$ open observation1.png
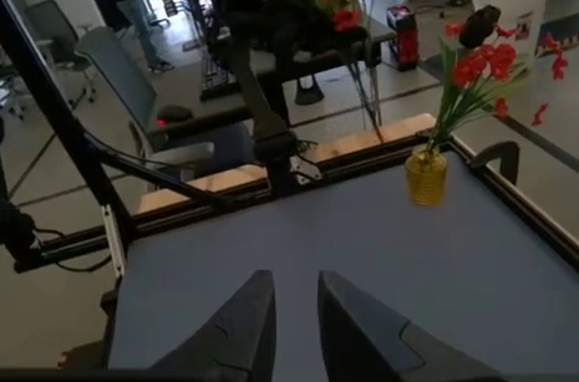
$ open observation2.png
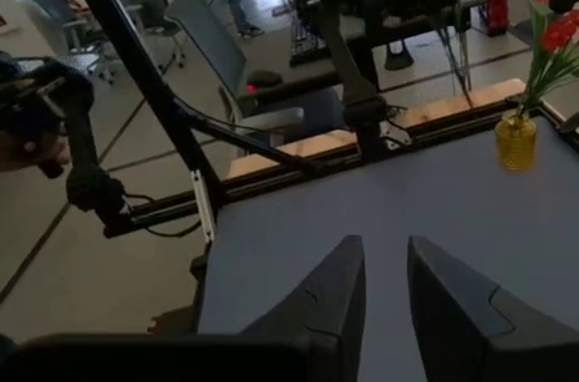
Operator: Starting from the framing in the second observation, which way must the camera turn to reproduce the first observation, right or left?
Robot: Right
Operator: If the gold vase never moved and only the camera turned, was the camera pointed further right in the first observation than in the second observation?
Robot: Yes
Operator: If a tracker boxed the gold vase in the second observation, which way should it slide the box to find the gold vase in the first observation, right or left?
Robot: Left
